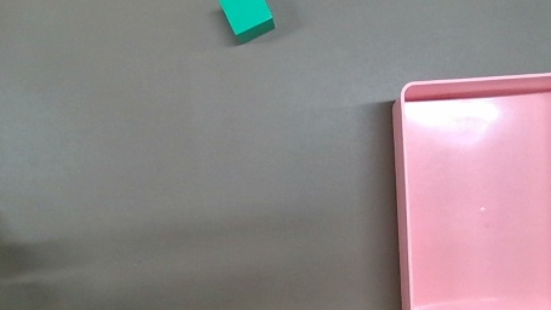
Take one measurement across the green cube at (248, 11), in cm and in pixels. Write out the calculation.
Physical size ≈ 4.7 cm
Edges: (229, 21), (265, 3)
Size in pixels = √((265 - 229)² + (21 - 3)²) = 40 px
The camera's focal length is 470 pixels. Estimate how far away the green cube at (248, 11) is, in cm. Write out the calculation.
Distance from the camera = focal length × physical size / size in pixels = 470 × 4.7 / 40 = 55.2 cm
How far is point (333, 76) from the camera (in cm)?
60.3
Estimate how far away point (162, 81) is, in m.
0.606
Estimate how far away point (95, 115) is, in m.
0.610
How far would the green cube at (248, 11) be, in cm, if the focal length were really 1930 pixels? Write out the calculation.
Distance from the camera = focal length × physical size / size in pixels = 1930 × 4.7 / 40 = 226.8 cm
